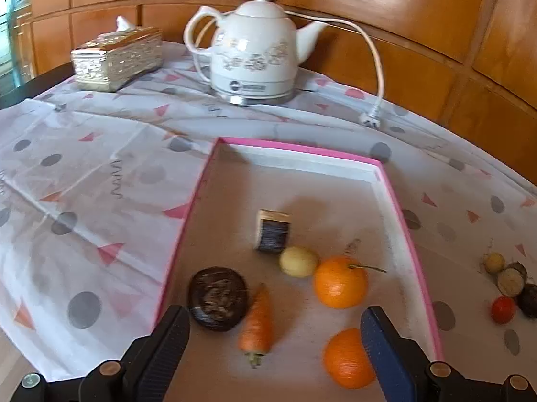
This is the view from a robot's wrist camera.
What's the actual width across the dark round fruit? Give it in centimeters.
Approximately 4.2 cm.
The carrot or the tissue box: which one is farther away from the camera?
The tissue box is more distant.
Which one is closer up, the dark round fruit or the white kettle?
The dark round fruit is closer to the camera.
